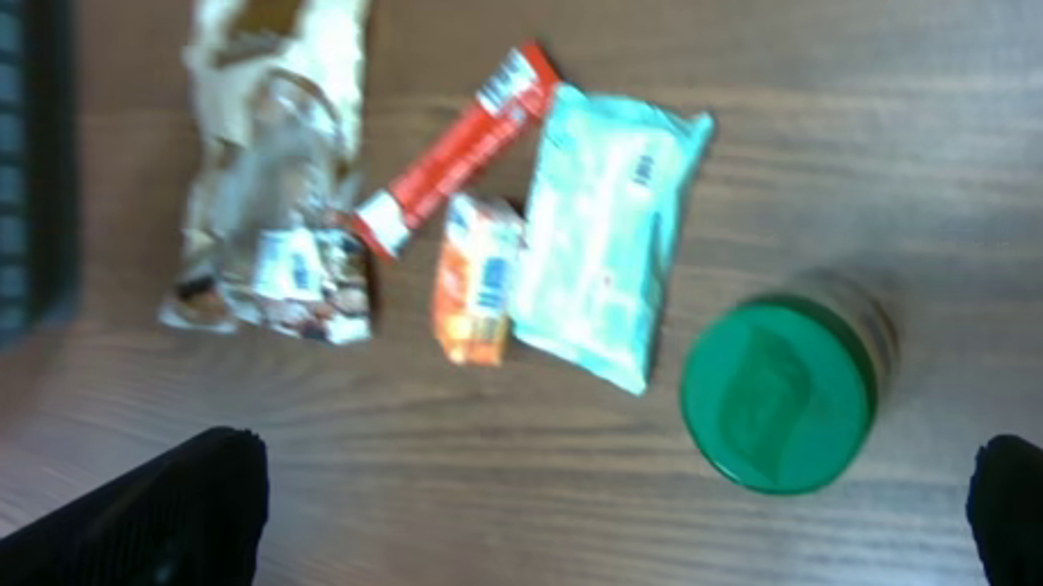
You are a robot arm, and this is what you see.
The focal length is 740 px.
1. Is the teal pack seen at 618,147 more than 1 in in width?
yes
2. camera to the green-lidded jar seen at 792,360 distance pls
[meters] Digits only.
0.247
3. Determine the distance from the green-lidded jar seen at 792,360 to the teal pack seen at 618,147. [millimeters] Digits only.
139
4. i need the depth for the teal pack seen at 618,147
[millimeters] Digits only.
346
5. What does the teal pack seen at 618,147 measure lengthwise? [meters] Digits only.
0.127
